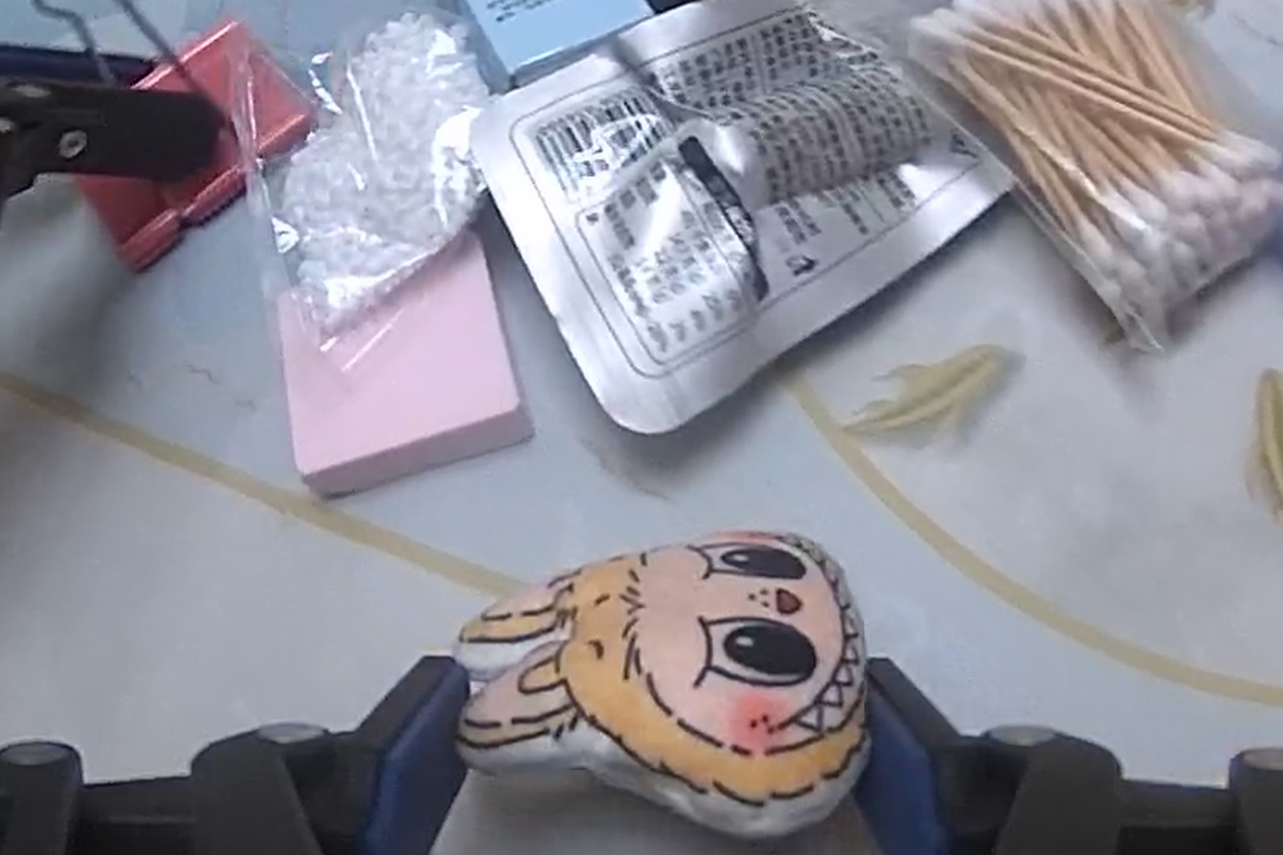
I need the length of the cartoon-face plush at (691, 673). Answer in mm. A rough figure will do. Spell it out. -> forty-seven millimetres
